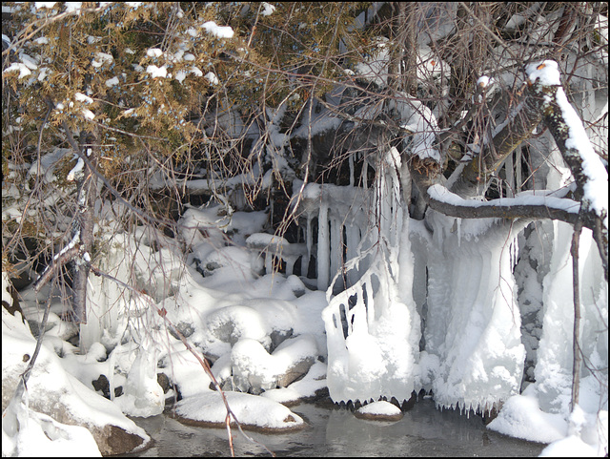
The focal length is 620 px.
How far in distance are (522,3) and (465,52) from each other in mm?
1274

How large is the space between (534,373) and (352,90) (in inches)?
160

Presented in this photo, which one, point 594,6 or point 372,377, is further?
point 372,377

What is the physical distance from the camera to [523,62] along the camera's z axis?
5383 millimetres

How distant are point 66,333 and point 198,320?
5.72ft

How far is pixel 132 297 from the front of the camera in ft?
17.9

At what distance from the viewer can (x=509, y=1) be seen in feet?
20.5

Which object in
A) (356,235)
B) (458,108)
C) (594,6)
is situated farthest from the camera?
(356,235)

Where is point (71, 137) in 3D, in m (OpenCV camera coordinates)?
(-2.10, -0.83, 5.57)

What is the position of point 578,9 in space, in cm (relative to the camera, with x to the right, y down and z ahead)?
(246, -199, 556)

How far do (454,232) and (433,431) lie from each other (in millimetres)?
2246

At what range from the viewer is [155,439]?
20.5ft

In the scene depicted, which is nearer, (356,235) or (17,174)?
(17,174)

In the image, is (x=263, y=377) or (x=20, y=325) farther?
(x=263, y=377)

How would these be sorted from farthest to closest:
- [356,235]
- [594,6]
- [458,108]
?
[356,235] > [458,108] > [594,6]

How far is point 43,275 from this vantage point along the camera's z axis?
229 inches

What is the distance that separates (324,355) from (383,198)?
2.36m

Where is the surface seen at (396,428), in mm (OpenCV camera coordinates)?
(984, 2132, 6602)

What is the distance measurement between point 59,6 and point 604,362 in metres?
6.05

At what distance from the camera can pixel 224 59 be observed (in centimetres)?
643

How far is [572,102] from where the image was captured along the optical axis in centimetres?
619

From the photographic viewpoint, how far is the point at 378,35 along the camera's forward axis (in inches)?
282

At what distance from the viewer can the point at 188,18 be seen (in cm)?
586
